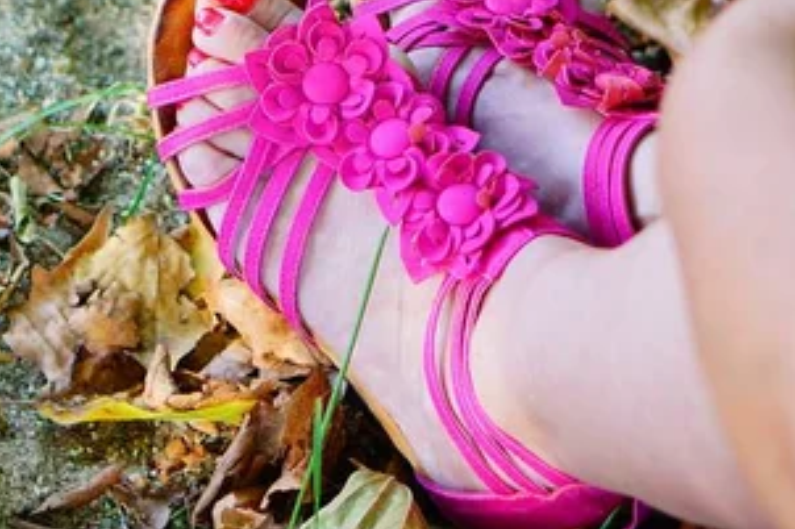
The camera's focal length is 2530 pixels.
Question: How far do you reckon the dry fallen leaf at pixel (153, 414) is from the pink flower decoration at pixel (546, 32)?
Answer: 189 mm.

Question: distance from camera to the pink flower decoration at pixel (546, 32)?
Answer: 876 mm.

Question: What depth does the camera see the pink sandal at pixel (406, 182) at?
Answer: 813 mm.

